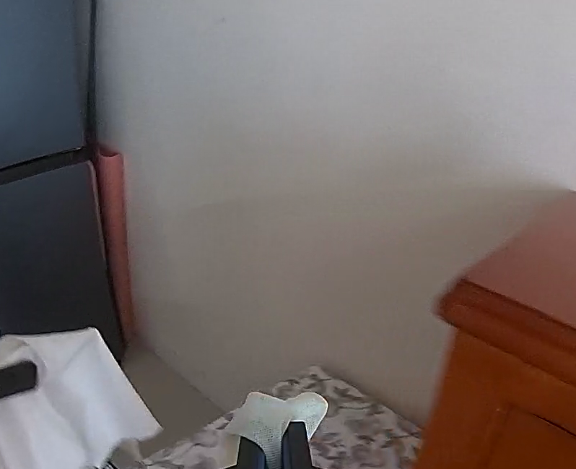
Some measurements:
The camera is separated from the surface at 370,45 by 0.660 m.
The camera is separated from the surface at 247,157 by 0.936 m.
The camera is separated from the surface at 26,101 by 1.063 m.
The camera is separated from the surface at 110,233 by 1.438 m.
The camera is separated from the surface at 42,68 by 1.070 m.
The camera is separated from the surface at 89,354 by 0.278 m.
